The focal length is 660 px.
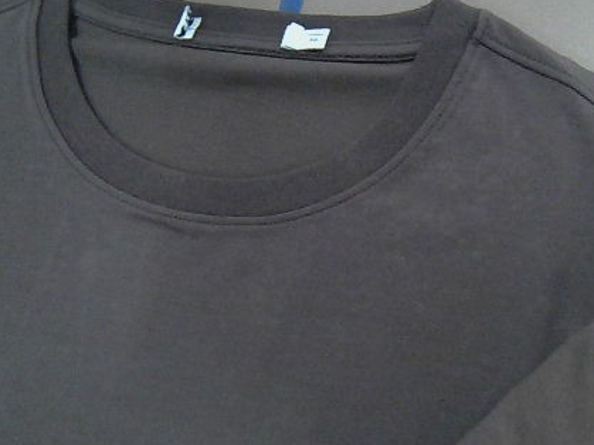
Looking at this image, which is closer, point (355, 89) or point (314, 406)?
point (314, 406)

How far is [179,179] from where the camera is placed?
0.906ft

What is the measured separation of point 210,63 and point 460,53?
4.20 inches

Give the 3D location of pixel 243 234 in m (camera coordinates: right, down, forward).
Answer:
(-0.021, 0.005, 0.263)

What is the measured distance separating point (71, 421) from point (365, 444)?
112 mm

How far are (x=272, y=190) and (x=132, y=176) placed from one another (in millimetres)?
61

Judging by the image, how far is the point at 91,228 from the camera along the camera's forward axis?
0.904 feet

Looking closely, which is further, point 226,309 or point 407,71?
point 407,71

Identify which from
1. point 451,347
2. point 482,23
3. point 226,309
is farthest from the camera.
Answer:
point 482,23

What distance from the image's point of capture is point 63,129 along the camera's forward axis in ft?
0.968

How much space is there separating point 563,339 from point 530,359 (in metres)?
0.013

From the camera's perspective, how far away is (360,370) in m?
0.235

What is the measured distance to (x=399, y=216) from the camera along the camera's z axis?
0.254m

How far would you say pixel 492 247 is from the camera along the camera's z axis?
243 millimetres

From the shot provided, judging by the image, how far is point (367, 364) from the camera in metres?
0.235

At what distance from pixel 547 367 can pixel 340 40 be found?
0.158 metres

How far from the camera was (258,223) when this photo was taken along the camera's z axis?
26.3 cm

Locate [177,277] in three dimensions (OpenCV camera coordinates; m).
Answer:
(-0.047, 0.022, 0.261)

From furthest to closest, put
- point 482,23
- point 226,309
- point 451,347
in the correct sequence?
point 482,23 → point 226,309 → point 451,347

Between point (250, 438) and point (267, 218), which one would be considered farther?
point (267, 218)

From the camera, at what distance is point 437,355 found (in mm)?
232

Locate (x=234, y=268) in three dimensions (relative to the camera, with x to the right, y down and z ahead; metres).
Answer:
(-0.024, 0.018, 0.258)

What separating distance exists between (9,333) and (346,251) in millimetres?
139
